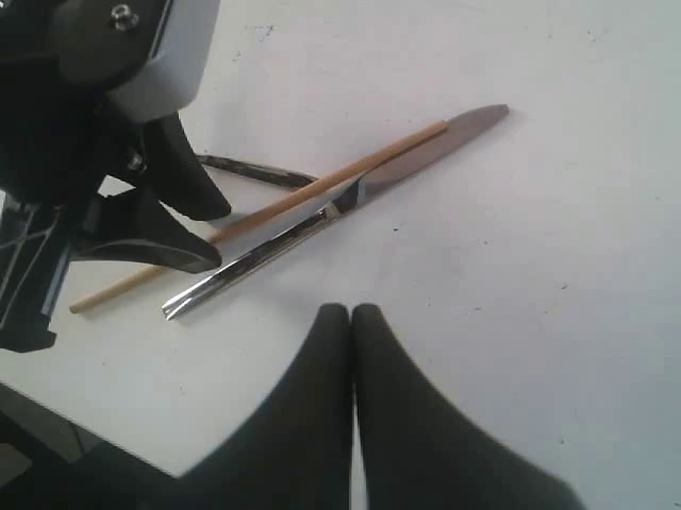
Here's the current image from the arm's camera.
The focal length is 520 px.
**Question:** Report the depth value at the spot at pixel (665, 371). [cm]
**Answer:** 22.5 cm

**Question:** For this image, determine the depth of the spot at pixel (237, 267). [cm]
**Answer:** 28.8 cm

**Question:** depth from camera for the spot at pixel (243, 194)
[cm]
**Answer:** 29.6 cm

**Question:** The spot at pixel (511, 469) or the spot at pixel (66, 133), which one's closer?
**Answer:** The spot at pixel (511, 469)

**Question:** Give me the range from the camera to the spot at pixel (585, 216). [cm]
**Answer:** 24.6 cm

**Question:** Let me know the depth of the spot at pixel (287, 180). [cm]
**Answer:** 28.8 cm

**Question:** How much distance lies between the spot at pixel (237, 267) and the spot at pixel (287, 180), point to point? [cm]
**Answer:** 5.5 cm

